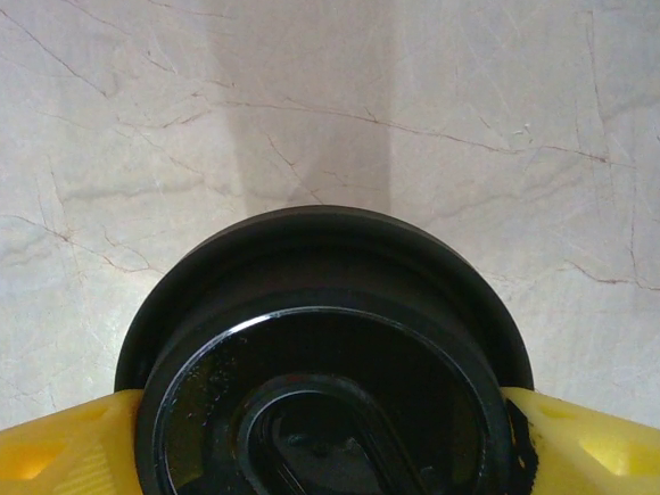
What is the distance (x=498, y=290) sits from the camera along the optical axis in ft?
0.663

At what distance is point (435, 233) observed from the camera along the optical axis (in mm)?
197

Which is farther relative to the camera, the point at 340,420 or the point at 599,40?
the point at 599,40

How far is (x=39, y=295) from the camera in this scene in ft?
0.673

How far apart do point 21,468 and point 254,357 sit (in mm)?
41

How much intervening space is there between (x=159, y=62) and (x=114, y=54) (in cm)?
1.9

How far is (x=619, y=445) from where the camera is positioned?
0.071 metres

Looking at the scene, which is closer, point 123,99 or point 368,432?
point 368,432

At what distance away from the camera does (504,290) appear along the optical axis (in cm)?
20.2

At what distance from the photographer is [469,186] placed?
0.192 metres

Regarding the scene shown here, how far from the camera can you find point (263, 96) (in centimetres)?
18.5

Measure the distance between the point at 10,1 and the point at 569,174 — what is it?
242mm

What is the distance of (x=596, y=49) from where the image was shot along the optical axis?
0.588ft

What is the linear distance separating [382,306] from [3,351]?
22.0 cm

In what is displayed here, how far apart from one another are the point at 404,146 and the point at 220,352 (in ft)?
0.442

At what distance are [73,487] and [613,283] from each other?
21.4cm

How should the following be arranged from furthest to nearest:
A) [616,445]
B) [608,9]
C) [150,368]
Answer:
1. [608,9]
2. [150,368]
3. [616,445]

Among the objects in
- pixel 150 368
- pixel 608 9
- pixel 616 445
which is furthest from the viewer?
pixel 608 9

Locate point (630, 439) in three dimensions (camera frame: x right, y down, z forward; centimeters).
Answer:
(4.7, 3.0, 7.0)

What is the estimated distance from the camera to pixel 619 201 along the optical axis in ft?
0.632

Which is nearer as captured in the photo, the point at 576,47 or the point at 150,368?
the point at 150,368

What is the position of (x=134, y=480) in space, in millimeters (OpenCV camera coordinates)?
(-36, 43, 81)

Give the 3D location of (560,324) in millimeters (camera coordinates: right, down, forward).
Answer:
(104, 35, 205)
